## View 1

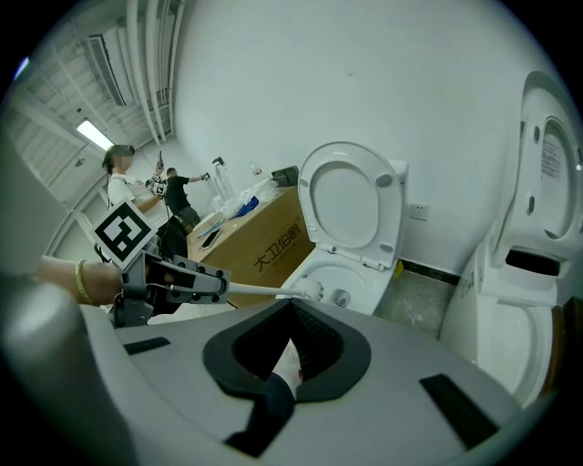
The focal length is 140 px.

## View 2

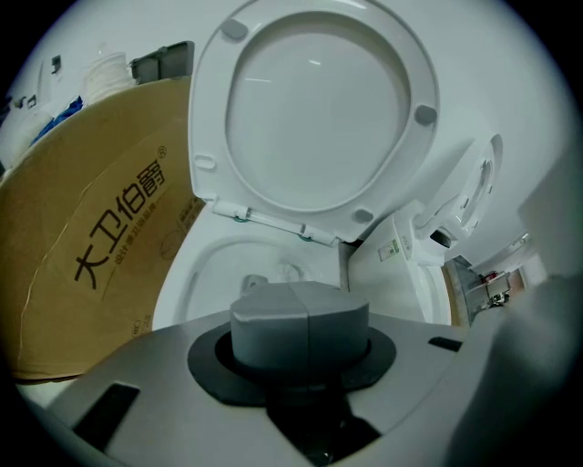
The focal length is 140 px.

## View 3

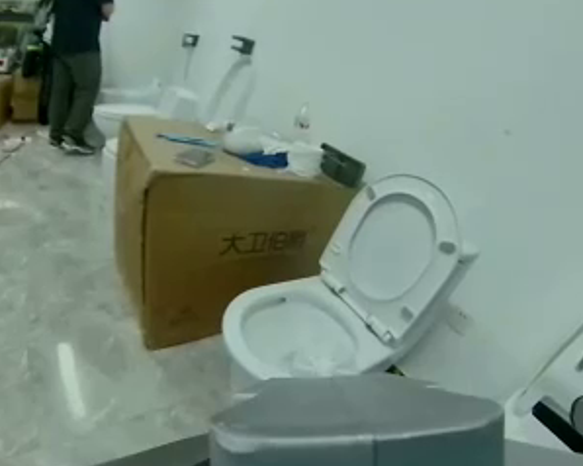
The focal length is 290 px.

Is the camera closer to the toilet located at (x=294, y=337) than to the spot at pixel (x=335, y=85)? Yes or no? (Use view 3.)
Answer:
yes
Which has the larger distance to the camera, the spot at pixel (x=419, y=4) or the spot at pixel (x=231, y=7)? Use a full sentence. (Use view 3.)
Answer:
Between the spot at pixel (x=419, y=4) and the spot at pixel (x=231, y=7), the object deeper in the scene is the spot at pixel (x=231, y=7).
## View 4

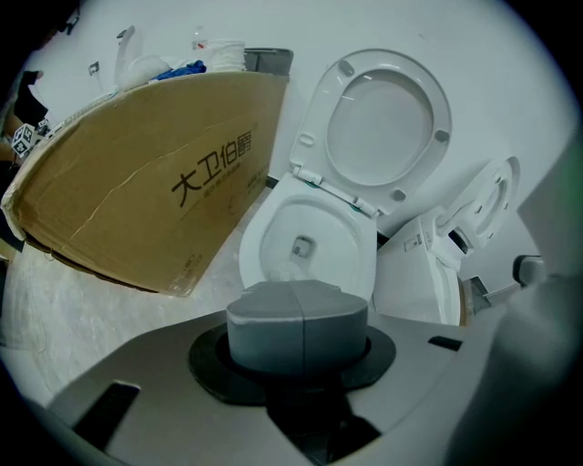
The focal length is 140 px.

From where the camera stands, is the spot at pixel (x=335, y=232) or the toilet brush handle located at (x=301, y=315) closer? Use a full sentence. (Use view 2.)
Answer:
Of the spot at pixel (x=335, y=232) and the toilet brush handle located at (x=301, y=315), the one in front from the camera's view is the toilet brush handle located at (x=301, y=315).
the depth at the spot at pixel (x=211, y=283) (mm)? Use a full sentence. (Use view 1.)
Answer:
The distance between the lens and the spot at pixel (x=211, y=283) is 180 mm.
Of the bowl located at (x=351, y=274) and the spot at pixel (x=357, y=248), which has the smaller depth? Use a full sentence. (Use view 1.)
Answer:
Between the bowl located at (x=351, y=274) and the spot at pixel (x=357, y=248), the one that comes first in depth is the spot at pixel (x=357, y=248).
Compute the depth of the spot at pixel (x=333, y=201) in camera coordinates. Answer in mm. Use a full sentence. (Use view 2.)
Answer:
The distance from the camera to the spot at pixel (x=333, y=201) is 236 mm.
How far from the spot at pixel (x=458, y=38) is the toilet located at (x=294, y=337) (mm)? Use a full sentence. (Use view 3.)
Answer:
The estimated distance from the spot at pixel (x=458, y=38) to the toilet located at (x=294, y=337) is 1171 mm.
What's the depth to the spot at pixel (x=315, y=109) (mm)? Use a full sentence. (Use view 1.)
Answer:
Relative to the camera, the spot at pixel (x=315, y=109) sits at a depth of 510 mm.
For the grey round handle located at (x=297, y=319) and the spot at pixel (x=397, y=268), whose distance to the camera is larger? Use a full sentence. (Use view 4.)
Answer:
When the grey round handle located at (x=297, y=319) and the spot at pixel (x=397, y=268) are compared by camera distance, the farther is the spot at pixel (x=397, y=268).
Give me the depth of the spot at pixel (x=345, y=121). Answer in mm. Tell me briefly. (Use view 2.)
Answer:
The spot at pixel (x=345, y=121) sits 149 mm from the camera.
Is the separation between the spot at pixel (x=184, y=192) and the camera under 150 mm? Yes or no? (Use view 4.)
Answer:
no
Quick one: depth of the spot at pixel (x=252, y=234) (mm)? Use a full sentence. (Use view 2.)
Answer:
The spot at pixel (x=252, y=234) is at a depth of 306 mm.
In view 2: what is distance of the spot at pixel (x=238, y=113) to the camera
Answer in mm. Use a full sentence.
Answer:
The spot at pixel (x=238, y=113) has a depth from the camera of 147 mm.
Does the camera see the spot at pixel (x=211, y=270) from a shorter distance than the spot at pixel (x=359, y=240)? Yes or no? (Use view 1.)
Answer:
yes
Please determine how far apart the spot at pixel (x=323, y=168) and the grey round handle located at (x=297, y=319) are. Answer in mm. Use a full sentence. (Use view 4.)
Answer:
The estimated distance from the grey round handle located at (x=297, y=319) to the spot at pixel (x=323, y=168) is 393 mm.
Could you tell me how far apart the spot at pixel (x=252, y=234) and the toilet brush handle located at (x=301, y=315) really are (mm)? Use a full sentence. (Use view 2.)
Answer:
From the spot at pixel (x=252, y=234) to the toilet brush handle located at (x=301, y=315) it is 272 mm.
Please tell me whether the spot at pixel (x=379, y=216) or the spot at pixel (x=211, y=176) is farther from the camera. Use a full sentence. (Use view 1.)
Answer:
Comparing the spot at pixel (x=379, y=216) with the spot at pixel (x=211, y=176), the object at greater depth is the spot at pixel (x=211, y=176).
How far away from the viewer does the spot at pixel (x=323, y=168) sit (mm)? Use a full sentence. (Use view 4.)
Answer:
The distance between the lens and the spot at pixel (x=323, y=168) is 370 mm.
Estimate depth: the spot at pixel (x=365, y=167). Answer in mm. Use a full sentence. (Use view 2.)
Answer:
The spot at pixel (x=365, y=167) is at a depth of 188 mm.
